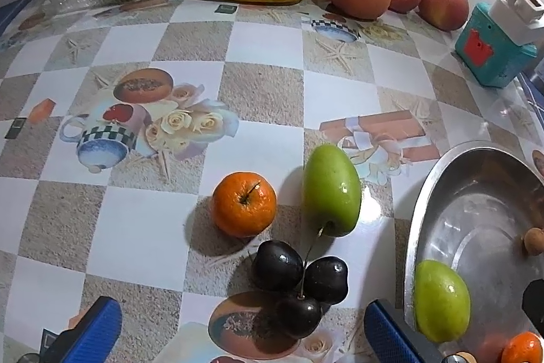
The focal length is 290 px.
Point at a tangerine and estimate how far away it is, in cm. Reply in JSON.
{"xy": [244, 201], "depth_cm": 15.4}
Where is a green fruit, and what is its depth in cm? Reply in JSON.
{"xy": [331, 198], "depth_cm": 15.1}
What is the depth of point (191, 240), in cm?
17.7
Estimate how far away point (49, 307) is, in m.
0.159
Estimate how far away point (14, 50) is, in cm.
25.2
